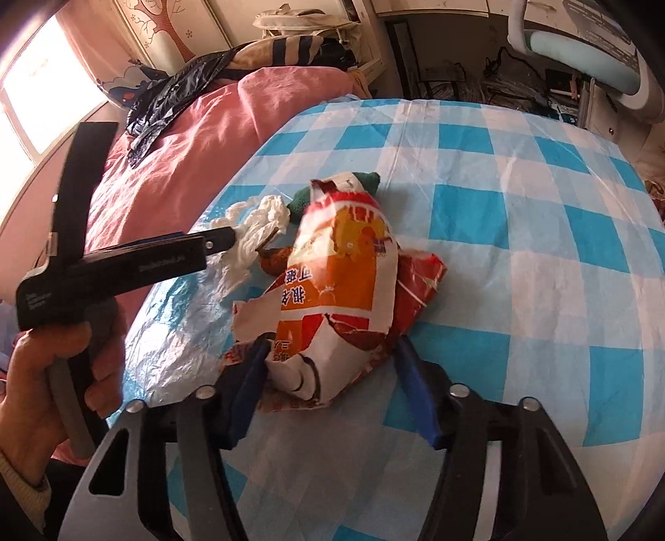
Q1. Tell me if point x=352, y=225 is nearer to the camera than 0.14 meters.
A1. yes

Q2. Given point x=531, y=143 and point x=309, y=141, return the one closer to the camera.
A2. That would be point x=531, y=143.

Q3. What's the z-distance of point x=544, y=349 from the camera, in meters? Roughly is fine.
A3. Around 0.09 meters.

